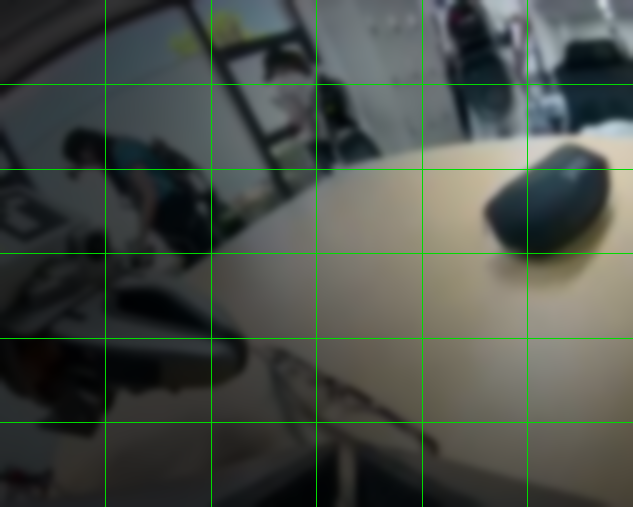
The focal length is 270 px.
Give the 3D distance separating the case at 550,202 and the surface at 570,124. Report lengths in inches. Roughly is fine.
71
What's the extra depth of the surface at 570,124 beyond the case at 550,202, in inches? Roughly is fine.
41
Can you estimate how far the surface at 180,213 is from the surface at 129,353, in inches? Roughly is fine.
59
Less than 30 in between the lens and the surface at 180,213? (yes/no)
No
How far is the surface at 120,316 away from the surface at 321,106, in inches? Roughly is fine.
77
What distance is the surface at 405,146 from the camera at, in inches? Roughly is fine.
94
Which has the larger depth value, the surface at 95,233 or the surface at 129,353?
surface at 95,233
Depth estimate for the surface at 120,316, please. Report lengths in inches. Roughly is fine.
5
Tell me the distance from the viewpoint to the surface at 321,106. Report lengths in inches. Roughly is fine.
71
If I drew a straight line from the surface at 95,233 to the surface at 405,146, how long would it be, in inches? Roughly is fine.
102
